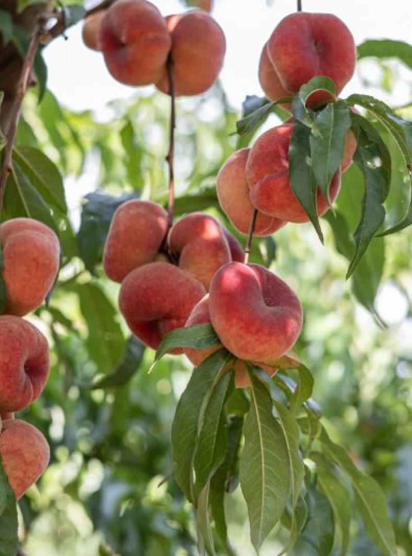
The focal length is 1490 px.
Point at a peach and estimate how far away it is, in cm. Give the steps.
Position in the image: (253, 312)
Edges: (222, 266), (284, 354)
Size in pixels = √((284 − 222)² + (354 − 266)²) = 108 px
Actual size ≈ 7.1 cm
Depth = focal length × actual size / size in pixels = 1490 × 7.1 / 108 = 98.0 cm
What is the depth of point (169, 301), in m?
1.122
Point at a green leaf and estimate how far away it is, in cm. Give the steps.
Position in the image: (263, 465)
Edges: (253, 371), (258, 550)
Size in pixels = √((258 − 253)² + (550 − 371)²) = 179 px
Actual size ≈ 12.0 cm
Depth = focal length × actual size / size in pixels = 1490 × 12.0 / 179 = 99.9 cm
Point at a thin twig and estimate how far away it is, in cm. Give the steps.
Position in the image: (250, 236)
Edges: (245, 264), (256, 208)
Size in pixels = √((256 − 245)² + (264 − 208)²) = 57 px
Actual size ≈ 4.0 cm
Depth = focal length × actual size / size in pixels = 1490 × 4.0 / 57 = 104.6 cm
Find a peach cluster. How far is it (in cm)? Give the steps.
Position in the image: (272, 148)
Edges: (246, 231), (323, 15)
Size in pixels = √((323 − 246)² + (231 − 15)²) = 229 px
Actual size ≈ 16.6 cm
Depth = focal length × actual size / size in pixels = 1490 × 16.6 / 229 = 108.0 cm
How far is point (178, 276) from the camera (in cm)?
114.1
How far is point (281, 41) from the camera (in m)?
1.068
